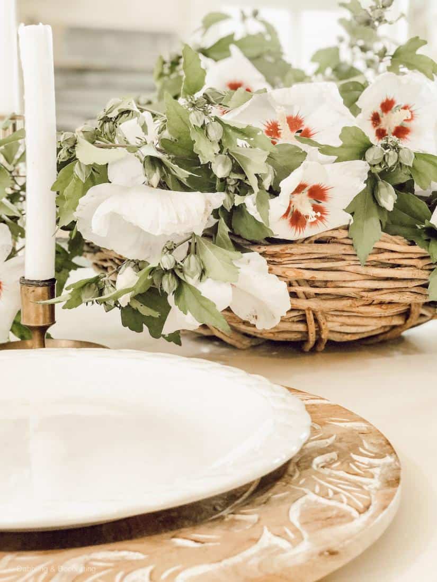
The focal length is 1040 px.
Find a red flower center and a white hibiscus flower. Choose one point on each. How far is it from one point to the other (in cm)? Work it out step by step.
Red flower center: at (307, 207), depth ≈ 71.4 cm
White hibiscus flower: at (143, 217), depth ≈ 66.0 cm
Gap in the image plane ≈ 10.9 cm
Depth gap = 71.4 − 66.0 = 5.4 cm
Straight-line distance = √(gap in the image plane² + depth gap²) = √(10.9² + 5.4²) = 12.2 cm
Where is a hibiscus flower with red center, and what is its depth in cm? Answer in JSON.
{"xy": [297, 115], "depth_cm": 74.9}
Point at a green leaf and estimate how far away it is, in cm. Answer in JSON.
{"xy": [364, 221], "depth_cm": 73.2}
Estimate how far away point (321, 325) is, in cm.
77.6
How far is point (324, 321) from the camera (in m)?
0.77
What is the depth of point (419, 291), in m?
0.78
